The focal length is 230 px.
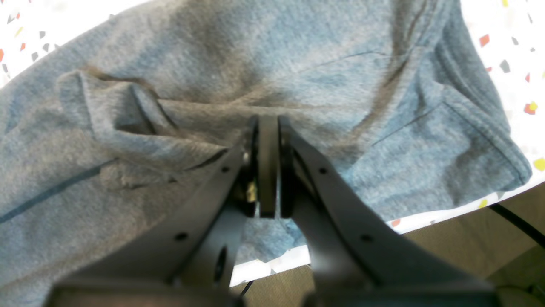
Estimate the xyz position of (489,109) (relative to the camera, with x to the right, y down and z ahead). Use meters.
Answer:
(0.152, -0.031, 0.162)

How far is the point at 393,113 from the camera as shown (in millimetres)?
171

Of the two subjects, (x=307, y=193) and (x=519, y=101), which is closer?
(x=307, y=193)

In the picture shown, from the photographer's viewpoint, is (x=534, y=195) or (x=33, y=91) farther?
(x=534, y=195)

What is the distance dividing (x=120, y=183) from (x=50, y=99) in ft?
0.275

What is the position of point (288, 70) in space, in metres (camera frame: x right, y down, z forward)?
(0.011, -0.062, 0.173)

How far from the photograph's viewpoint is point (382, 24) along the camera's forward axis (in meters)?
0.163

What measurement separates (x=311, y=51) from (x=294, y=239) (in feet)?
0.446

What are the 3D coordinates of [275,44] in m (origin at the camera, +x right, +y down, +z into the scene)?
(0.002, -0.079, 0.169)

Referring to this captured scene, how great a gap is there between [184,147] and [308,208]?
4.66 inches

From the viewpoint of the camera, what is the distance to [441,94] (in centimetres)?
16.9

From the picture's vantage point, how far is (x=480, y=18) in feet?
0.525

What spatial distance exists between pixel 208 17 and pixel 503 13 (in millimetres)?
206

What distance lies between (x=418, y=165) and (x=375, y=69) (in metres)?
0.082

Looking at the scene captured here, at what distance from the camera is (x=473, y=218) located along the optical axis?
87.2 cm

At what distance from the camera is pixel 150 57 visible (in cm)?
17.4

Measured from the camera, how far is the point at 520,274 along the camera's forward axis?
90.4cm

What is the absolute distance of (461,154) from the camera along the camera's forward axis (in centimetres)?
17.2

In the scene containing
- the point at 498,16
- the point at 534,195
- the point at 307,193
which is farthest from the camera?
the point at 534,195

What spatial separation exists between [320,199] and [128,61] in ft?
0.592

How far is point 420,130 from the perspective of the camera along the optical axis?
177mm

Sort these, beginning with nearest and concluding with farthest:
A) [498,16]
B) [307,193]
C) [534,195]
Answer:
[307,193] → [498,16] → [534,195]

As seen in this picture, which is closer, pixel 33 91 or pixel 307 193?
pixel 307 193
